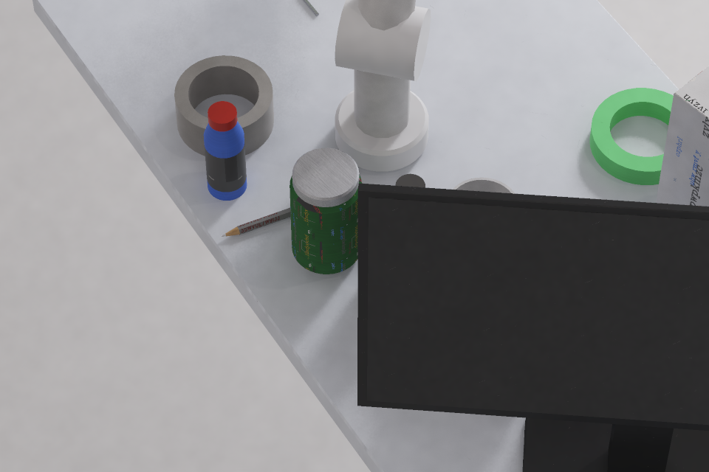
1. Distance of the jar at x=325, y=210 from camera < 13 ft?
Yes
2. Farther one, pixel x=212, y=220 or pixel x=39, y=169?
Pixel x=39, y=169
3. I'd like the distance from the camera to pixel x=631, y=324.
About 7.1 ft
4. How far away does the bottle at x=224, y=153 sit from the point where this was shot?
About 8.3 ft
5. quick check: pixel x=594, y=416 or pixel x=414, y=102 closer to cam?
Pixel x=594, y=416
